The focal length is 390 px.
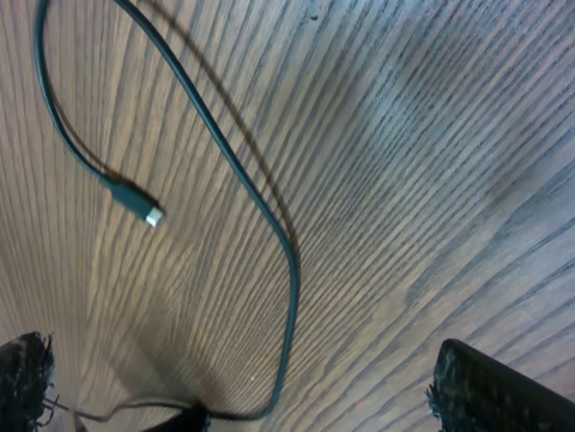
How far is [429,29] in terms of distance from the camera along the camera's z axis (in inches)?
4.77

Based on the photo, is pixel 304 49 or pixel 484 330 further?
pixel 484 330

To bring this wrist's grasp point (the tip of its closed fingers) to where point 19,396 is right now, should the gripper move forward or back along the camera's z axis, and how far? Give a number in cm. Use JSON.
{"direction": "back", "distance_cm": 1.9}

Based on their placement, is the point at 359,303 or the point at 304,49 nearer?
the point at 304,49

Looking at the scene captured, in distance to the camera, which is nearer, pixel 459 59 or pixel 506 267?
pixel 459 59

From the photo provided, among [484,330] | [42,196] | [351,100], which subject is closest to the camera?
[351,100]

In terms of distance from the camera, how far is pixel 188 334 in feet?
0.89

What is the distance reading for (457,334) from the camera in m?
0.18

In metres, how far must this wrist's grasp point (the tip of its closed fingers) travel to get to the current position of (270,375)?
0.18

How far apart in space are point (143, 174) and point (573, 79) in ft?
0.59

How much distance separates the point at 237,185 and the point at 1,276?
0.33 meters

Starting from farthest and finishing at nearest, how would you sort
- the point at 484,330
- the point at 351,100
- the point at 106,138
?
the point at 106,138 → the point at 484,330 → the point at 351,100

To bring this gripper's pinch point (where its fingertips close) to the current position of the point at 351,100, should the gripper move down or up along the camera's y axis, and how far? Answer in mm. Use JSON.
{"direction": "up", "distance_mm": 75}

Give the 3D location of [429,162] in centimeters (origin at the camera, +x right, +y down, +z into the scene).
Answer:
(5.0, -1.9, 14.3)

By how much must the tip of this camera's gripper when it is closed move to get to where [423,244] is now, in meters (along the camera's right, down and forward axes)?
(0.064, -0.023, 0.067)

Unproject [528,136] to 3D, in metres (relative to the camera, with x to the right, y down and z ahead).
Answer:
(0.074, -0.025, 0.127)

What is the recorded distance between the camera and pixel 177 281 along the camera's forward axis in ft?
0.79

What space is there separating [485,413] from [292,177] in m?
0.11

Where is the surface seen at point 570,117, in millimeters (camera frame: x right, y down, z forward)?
(82, -29, 121)

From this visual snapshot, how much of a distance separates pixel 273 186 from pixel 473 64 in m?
0.09

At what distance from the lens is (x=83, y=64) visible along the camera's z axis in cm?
17.8

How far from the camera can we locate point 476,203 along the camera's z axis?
0.475 feet

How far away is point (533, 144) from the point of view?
12.8 cm

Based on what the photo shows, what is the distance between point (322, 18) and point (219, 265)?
0.14m

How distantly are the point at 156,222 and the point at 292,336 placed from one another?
0.10 m

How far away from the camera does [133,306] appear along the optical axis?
0.28m

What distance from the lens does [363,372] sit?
0.22 metres
